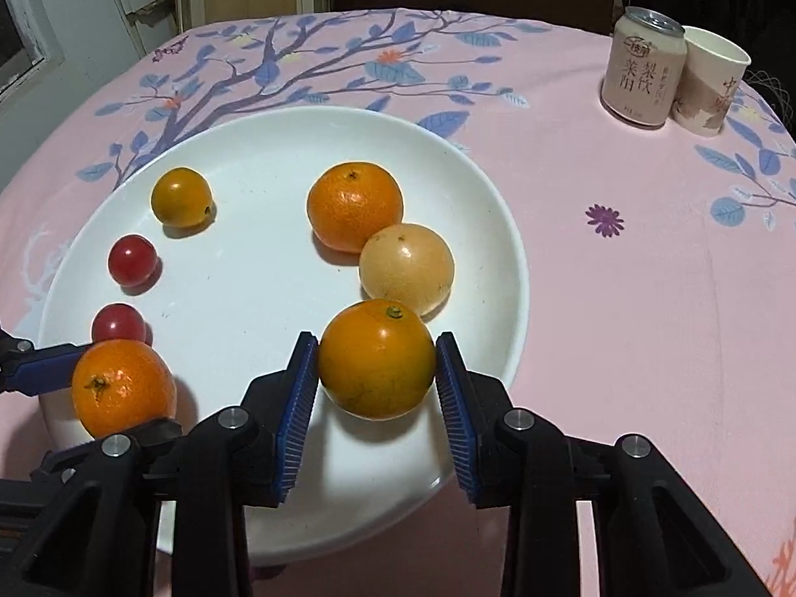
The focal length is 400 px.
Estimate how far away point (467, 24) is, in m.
0.401
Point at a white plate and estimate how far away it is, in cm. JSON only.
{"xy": [229, 305], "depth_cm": 19.8}
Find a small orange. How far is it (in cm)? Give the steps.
Position in the image: (355, 197)
Opposite edges: (315, 233), (391, 175)
Apparent span = √((391 - 315)² + (233 - 175)²) = 96 px
Real span ≈ 4.6 cm
Depth = focal length · real span / apparent span = 400 · 4.6 / 96 = 19.2 cm
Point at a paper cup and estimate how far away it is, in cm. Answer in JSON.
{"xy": [701, 100], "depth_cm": 24.1}
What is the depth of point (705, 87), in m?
0.230
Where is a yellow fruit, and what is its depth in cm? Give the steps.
Position in the image: (406, 261)
Opposite edges: (364, 249), (453, 282)
Apparent span = √((453 - 364)² + (282 - 249)²) = 95 px
Real span ≈ 4.0 cm
Depth = focal length · real span / apparent span = 400 · 4.0 / 95 = 16.8 cm
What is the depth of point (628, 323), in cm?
17.2
